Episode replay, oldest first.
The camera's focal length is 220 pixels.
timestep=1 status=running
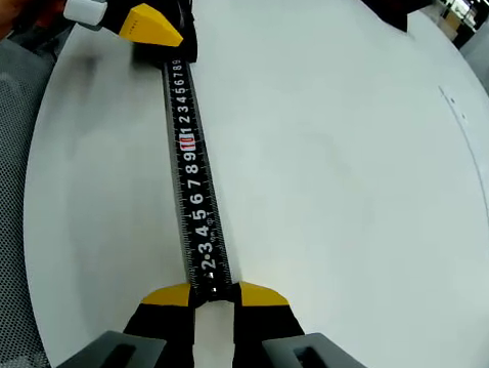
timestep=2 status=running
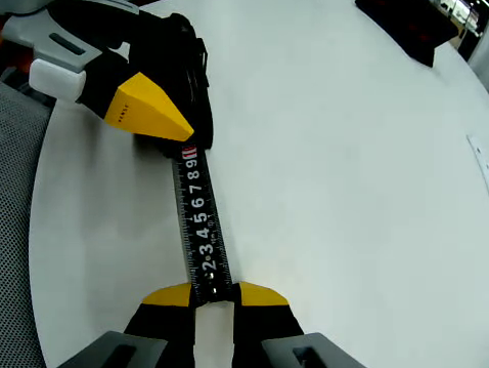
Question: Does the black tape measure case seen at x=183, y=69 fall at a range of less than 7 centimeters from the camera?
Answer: no

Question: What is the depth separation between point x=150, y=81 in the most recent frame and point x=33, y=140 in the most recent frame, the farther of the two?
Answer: 6.2 centimeters

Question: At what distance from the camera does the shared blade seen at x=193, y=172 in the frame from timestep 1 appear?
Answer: 12.6 centimeters

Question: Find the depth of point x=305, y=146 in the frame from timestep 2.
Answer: 16.7 centimeters

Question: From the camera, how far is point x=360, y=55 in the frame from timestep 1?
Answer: 20.6 centimeters

